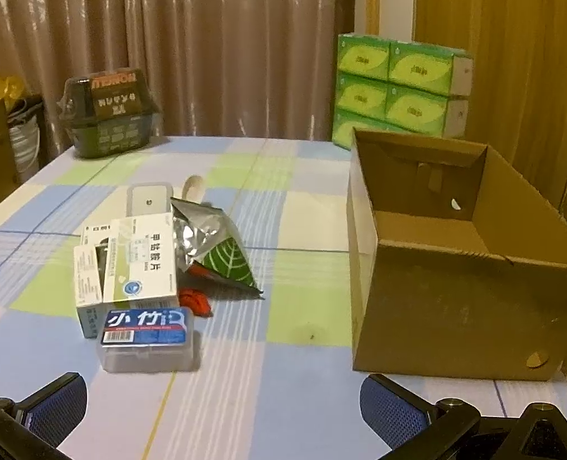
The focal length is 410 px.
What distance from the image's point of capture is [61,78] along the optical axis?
156.5 cm

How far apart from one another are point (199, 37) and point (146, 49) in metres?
0.21

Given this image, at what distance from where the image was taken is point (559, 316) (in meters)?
0.29

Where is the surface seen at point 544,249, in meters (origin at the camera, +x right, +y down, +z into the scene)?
(0.276, 0.012, 0.378)

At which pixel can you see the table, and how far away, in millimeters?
(225, 427), 283 millimeters

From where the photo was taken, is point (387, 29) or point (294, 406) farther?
point (387, 29)

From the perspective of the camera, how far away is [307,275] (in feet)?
1.54

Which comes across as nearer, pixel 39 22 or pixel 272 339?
pixel 272 339

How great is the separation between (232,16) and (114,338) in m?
1.52

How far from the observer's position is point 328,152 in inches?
33.38

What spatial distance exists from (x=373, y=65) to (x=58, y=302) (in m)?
0.67

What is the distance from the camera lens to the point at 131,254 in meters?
0.39

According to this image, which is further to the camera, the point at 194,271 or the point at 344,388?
the point at 194,271

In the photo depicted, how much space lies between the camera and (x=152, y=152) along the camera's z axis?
2.673 ft

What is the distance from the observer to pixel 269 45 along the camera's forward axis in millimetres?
1538

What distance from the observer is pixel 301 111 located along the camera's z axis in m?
1.68

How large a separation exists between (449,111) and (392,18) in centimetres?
42.0

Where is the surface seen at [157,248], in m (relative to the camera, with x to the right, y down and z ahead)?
(-0.123, 0.017, 0.399)

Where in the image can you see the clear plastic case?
(148, 340)
